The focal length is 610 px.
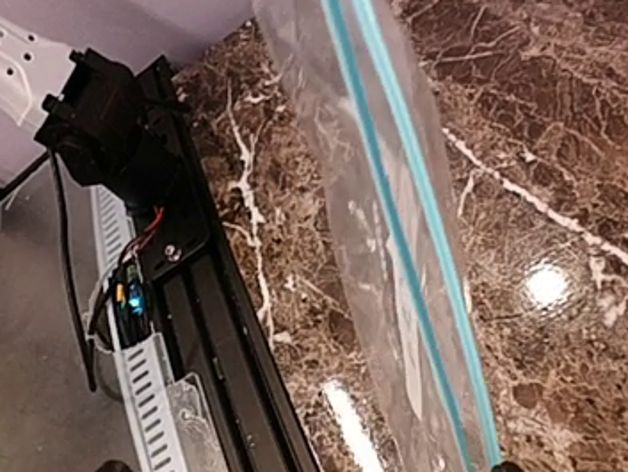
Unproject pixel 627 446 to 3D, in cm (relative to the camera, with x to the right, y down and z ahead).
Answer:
(16.1, 11.1, 27.5)

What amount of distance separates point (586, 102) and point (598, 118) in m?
0.018

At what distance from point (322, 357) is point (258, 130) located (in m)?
0.229

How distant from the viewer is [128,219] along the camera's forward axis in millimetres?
557

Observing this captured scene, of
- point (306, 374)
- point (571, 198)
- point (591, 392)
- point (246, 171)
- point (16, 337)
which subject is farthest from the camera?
point (16, 337)

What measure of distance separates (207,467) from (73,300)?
23.7cm

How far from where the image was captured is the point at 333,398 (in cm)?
37.3

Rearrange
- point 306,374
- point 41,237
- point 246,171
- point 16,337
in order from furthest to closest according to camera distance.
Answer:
point 41,237
point 16,337
point 246,171
point 306,374

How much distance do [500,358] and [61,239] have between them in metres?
0.459

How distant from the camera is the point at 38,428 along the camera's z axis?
48.2 centimetres

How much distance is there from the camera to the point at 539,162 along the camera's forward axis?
38.1 cm

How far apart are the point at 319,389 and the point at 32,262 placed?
383mm

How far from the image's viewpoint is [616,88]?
1.236 ft

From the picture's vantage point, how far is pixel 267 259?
0.454 metres

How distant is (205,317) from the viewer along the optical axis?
1.491 ft

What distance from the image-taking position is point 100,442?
44.1cm

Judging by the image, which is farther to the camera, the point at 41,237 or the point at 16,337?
the point at 41,237

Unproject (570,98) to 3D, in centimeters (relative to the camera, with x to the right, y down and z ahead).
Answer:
(17.9, -9.3, 39.3)

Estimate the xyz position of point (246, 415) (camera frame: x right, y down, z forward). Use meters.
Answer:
(-0.045, 0.121, 0.396)

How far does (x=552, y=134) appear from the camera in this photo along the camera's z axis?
387 mm

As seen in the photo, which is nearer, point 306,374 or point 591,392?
point 591,392

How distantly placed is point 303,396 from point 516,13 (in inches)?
13.31
